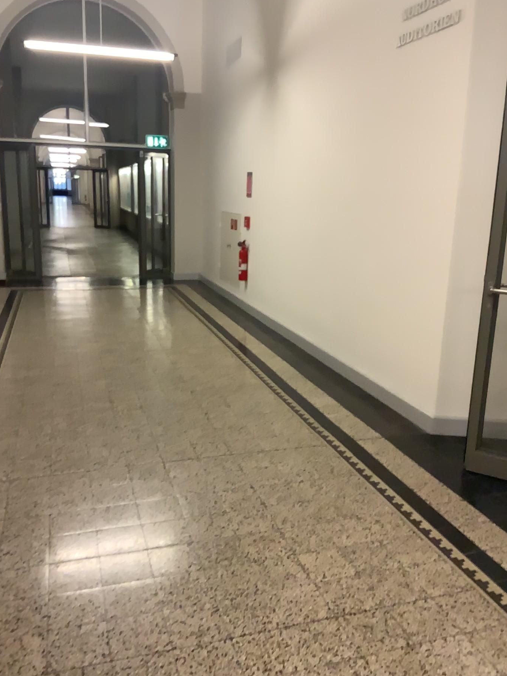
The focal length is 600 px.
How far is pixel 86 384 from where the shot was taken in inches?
182

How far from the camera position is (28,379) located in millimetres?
4713

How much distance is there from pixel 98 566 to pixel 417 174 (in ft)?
9.93

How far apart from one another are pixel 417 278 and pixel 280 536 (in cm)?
205

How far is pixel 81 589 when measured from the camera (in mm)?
2308

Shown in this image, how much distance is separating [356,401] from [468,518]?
5.44 ft

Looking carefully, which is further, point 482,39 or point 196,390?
point 196,390

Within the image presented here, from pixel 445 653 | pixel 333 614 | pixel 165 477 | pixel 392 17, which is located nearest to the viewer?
pixel 445 653

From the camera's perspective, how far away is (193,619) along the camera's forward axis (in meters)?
2.16

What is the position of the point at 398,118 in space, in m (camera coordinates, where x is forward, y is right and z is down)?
(4.11, 1.00, -1.52)

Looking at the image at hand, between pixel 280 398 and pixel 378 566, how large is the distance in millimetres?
2044

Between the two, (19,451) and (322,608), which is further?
(19,451)

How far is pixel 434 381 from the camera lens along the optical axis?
153 inches

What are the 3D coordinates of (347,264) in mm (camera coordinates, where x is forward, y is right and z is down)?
(4958, 781, -614)

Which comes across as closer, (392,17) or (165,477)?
(165,477)

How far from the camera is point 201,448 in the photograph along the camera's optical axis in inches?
141

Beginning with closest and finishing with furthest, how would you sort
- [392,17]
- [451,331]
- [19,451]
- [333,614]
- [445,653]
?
[445,653]
[333,614]
[19,451]
[451,331]
[392,17]

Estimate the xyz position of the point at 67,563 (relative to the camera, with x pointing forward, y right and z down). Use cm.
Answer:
(246, -76, 92)

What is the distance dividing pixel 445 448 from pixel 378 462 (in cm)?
50

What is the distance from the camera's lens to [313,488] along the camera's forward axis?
3.16m

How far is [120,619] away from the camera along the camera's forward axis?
7.05 feet

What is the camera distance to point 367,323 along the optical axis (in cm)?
471

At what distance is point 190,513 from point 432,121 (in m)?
2.77
